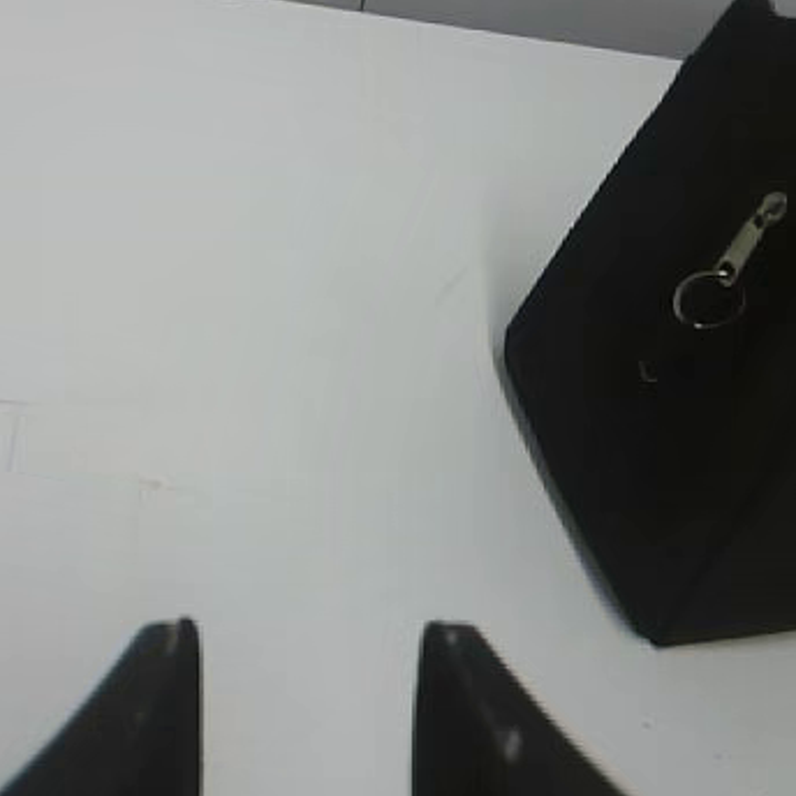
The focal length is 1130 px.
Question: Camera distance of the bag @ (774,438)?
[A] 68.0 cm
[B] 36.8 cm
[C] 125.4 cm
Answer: B

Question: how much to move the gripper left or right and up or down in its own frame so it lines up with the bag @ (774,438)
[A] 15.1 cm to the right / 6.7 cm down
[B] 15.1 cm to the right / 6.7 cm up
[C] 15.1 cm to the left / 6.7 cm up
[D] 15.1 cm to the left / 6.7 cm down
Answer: A

